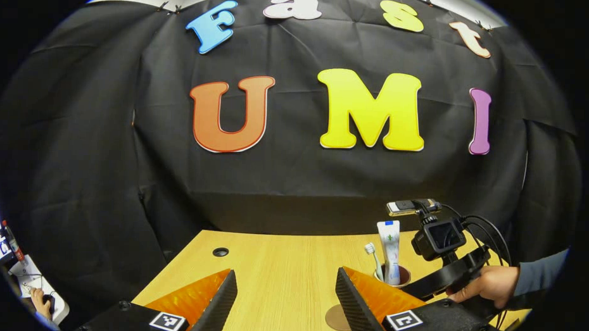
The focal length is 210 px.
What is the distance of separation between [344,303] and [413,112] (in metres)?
0.68

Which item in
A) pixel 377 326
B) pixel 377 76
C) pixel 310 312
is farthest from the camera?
pixel 377 76

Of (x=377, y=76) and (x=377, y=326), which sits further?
(x=377, y=76)

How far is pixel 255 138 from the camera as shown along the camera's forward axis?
624 mm

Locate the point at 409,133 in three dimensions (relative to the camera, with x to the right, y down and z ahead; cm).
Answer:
(38.2, -13.4, 59.6)

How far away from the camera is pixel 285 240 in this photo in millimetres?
647

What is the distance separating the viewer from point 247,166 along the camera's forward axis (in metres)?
0.64

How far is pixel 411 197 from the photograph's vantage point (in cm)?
63.7

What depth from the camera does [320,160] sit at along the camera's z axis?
2.073ft

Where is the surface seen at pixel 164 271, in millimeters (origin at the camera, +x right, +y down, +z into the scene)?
(-366, 322, 403)

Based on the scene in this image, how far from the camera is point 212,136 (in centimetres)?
62.4

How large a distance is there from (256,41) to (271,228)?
0.78m

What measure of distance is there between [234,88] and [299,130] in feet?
0.89

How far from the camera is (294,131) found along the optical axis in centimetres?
62.0

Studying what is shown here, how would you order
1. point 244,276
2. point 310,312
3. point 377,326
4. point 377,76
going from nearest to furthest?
point 377,326, point 310,312, point 244,276, point 377,76

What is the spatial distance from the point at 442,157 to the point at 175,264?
964 mm

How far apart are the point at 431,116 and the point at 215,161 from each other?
0.76 meters

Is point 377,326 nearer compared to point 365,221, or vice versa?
point 377,326

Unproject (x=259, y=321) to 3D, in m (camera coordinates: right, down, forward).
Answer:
(-0.068, 0.350, 0.284)

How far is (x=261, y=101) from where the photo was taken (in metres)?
0.61

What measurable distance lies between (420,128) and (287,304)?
711 mm

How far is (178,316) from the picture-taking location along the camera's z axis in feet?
0.19
